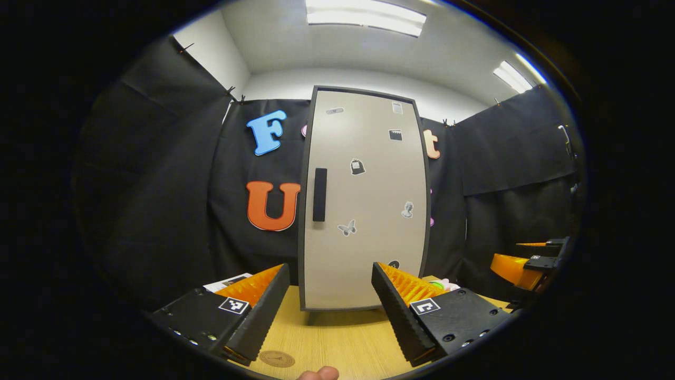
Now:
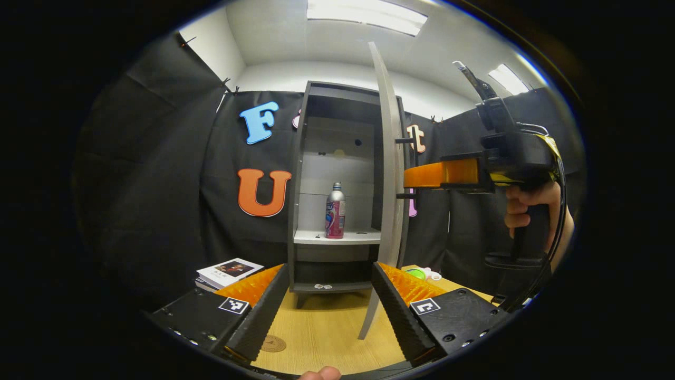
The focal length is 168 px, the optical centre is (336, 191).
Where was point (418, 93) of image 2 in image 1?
[428, 96]
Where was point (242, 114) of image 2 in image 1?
[249, 124]
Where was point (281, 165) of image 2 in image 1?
[291, 177]
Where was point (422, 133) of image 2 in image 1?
[435, 138]
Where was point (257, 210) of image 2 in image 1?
[267, 224]
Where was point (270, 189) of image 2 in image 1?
[281, 202]
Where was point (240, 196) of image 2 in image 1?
[249, 210]
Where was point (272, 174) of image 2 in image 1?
[282, 186]
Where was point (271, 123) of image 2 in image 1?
[279, 133]
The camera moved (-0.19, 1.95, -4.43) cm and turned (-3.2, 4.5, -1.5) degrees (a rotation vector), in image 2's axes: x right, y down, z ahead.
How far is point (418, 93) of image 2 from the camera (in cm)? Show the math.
Same point in image 1: (428, 96)
Lens distortion: too large to triangulate
Depth ≈ 130.1 cm
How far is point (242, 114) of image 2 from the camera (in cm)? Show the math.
Same point in image 1: (249, 124)
Lens distortion: too large to triangulate
Depth ≈ 89.9 cm
